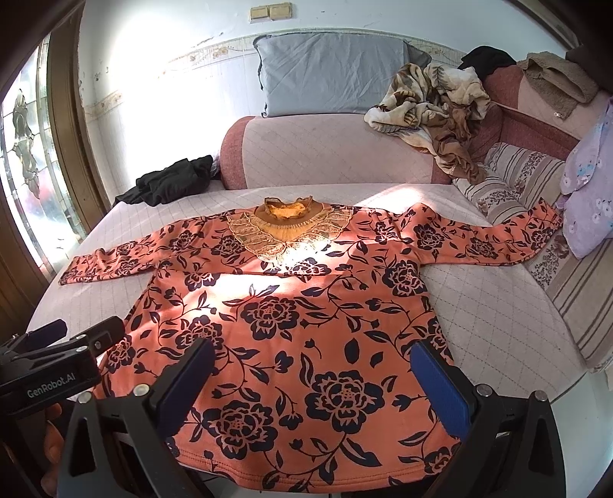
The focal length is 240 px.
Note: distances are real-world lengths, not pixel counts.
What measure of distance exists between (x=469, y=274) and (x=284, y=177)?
1.904 feet

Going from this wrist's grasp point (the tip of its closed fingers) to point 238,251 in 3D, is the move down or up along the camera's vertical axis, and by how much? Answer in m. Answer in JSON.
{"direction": "up", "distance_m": 0.069}

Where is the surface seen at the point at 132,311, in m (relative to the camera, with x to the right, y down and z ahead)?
(-0.292, 0.069, 0.301)

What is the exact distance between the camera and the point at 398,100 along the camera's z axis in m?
0.572

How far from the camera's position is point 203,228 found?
1.592 feet

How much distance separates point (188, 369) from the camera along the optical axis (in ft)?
0.274

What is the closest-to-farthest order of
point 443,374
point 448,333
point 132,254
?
point 443,374 → point 448,333 → point 132,254

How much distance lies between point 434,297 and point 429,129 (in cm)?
62.4

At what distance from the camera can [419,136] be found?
1.956 ft

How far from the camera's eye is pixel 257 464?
166 millimetres

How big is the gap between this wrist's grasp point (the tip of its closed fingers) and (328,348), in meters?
0.138

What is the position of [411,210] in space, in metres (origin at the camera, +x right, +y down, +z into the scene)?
(0.212, -0.125, 0.454)

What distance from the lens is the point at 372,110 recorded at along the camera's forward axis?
23.53 inches

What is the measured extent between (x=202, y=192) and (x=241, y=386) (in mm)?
636

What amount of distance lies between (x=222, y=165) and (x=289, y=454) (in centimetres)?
78.7

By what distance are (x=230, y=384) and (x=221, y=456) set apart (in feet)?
0.281

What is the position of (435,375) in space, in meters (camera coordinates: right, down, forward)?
(0.054, 0.046, 0.083)

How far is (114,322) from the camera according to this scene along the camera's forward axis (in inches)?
4.72

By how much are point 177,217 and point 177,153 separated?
587 mm

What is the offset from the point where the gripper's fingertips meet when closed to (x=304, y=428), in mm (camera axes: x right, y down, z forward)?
(-8, 120, 64)

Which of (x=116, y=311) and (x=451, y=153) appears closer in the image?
(x=116, y=311)

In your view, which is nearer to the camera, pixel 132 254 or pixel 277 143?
pixel 132 254

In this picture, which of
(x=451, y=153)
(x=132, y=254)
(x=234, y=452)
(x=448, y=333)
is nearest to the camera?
(x=234, y=452)

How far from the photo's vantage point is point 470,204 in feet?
1.818

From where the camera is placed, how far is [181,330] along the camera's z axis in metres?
0.284

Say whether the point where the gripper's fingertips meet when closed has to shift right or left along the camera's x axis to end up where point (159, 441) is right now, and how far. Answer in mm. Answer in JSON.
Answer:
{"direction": "left", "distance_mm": 43}

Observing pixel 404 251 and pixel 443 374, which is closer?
pixel 443 374
